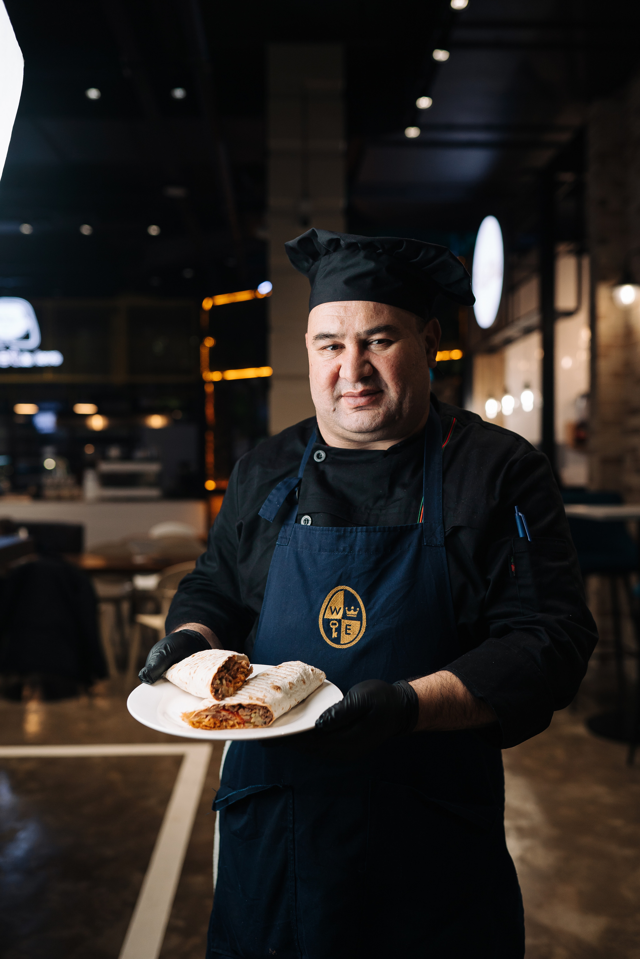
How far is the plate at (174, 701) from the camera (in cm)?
109.2
